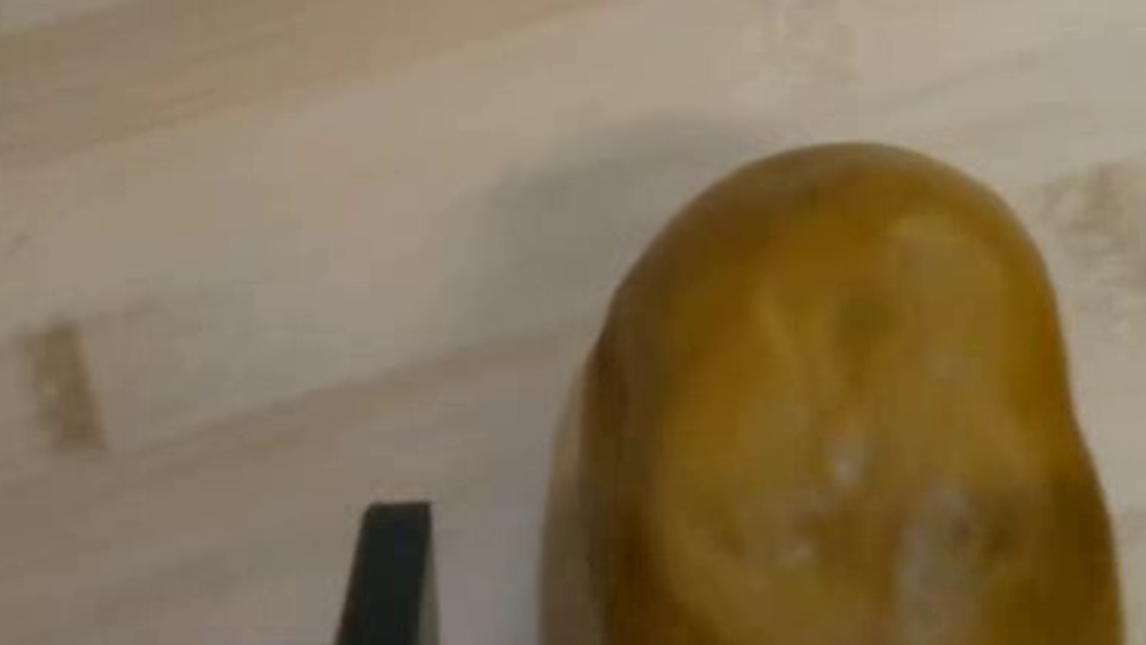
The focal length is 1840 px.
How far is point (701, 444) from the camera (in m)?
0.208
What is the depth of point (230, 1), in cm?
29.6
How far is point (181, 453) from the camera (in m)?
0.267
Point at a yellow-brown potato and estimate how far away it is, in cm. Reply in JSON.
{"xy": [848, 524], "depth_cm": 20.3}
